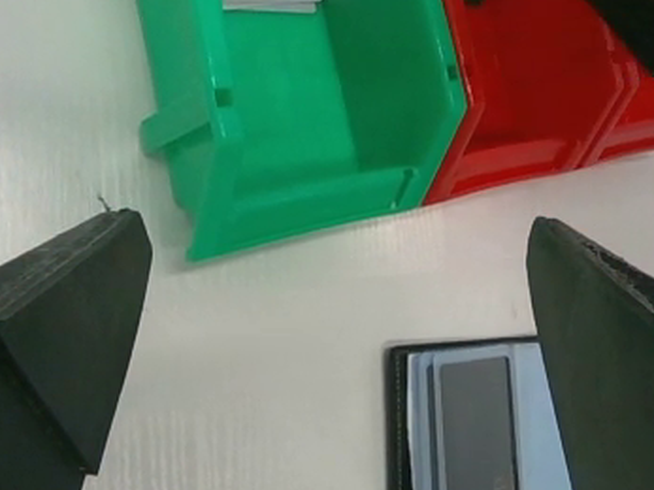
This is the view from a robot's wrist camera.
Question: Image-space vertical direction of the dark grey credit card relative to the green bin at (298,123): up or down?
A) down
B) up
Answer: A) down

Question: Going by the photo, to move the dark grey credit card to where the green bin at (298,123) is, would you go right or left?
A) left
B) right
Answer: A) left

Question: Quick check: if the gripper pushes 300 mm straight ahead, do the fingertips go beyond the green bin at (298,123)?
A) No
B) Yes
Answer: B) Yes

